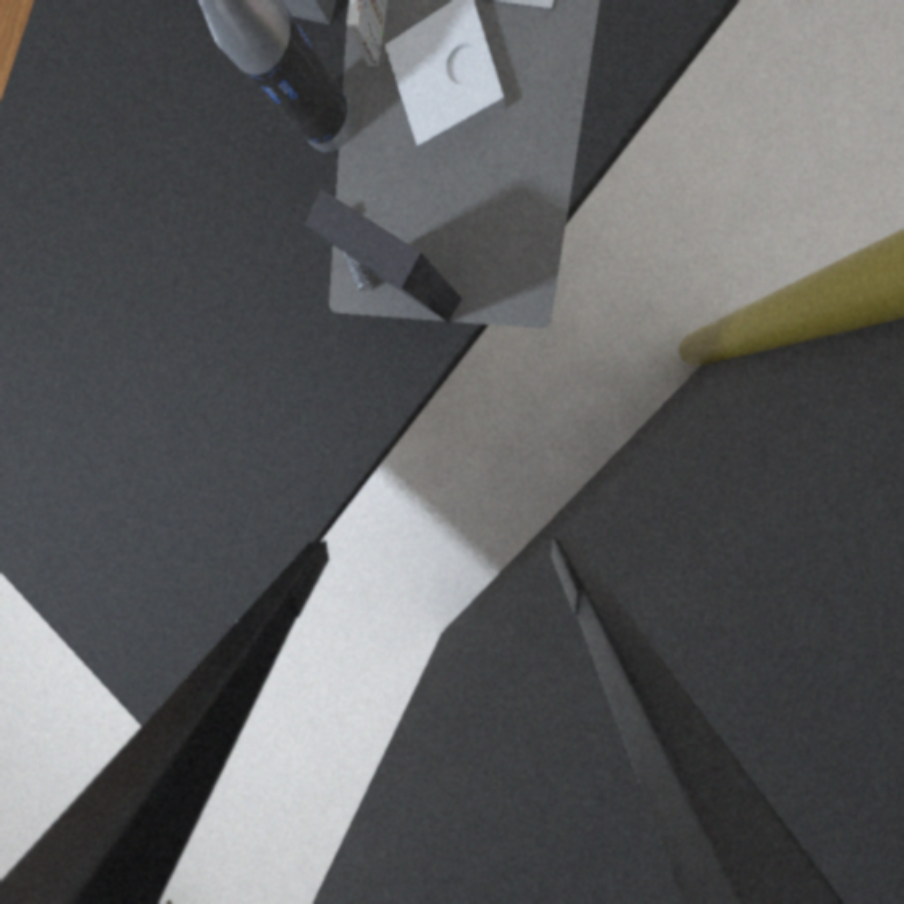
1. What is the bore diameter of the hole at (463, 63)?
1.3 in
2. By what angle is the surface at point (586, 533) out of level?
90°
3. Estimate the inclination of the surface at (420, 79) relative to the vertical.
90°
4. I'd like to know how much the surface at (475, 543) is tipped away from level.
0°
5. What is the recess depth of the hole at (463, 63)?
0.2 in
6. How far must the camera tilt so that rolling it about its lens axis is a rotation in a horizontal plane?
16°
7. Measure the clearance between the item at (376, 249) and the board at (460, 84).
3.9 in
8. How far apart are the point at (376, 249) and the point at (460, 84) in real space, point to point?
8.8 in
